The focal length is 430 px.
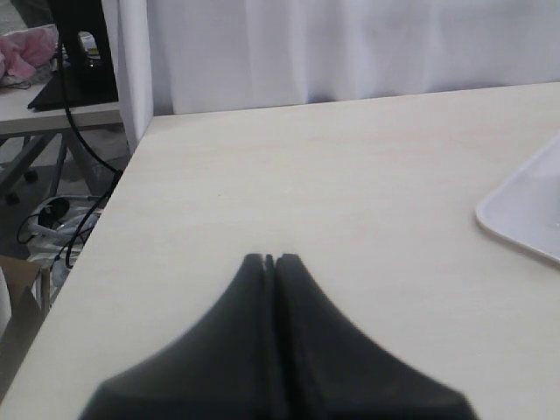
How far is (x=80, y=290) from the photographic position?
378 mm

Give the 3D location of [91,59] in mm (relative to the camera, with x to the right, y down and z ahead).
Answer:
(-318, -224, 740)

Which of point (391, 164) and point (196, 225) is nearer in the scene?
point (196, 225)

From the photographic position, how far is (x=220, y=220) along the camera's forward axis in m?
0.443

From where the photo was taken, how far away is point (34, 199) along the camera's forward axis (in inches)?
67.15

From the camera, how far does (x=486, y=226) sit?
0.398 metres

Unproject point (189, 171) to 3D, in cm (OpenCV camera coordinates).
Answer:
(-10.9, -2.3, 52.7)

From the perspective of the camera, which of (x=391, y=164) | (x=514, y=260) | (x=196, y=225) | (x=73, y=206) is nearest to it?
(x=514, y=260)

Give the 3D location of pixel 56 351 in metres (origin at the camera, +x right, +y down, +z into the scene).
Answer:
(-0.167, 0.121, 0.327)

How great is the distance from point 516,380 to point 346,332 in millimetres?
263

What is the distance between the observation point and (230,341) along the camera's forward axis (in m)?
0.071

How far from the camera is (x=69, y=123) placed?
73.0 centimetres

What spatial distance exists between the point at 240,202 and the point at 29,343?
0.736 ft

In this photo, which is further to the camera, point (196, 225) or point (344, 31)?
point (344, 31)

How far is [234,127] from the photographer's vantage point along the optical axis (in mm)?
620

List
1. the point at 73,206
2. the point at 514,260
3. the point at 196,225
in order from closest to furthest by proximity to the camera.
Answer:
the point at 514,260
the point at 196,225
the point at 73,206

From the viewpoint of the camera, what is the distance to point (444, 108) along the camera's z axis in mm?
617

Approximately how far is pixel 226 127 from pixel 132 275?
11.56 inches

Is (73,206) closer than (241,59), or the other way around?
(241,59)

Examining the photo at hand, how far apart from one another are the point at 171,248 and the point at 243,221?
0.075 meters

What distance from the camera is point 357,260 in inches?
14.86

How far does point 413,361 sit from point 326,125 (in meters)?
0.372

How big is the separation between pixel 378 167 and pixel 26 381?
0.388 meters
